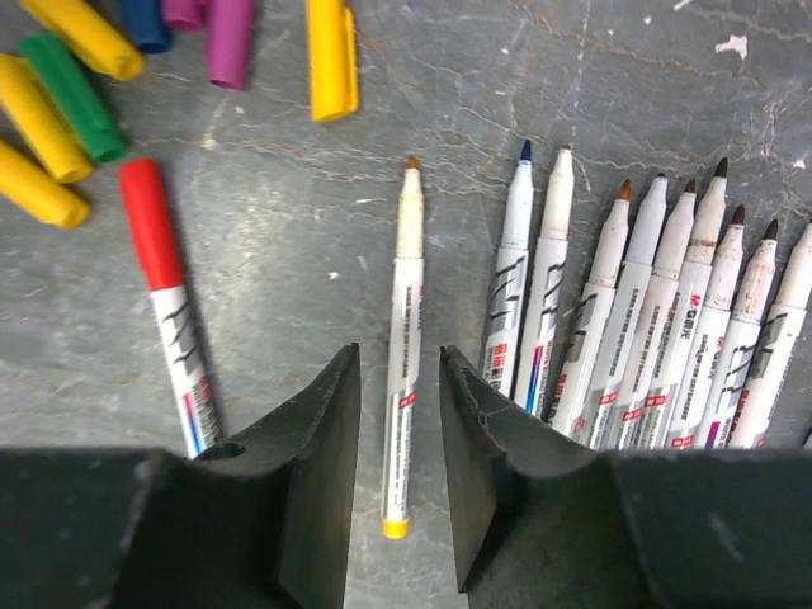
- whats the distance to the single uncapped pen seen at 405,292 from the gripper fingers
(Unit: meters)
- Around 0.024 meters, I'd say.
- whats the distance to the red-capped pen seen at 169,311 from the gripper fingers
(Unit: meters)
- Around 0.079 meters, I'd say.
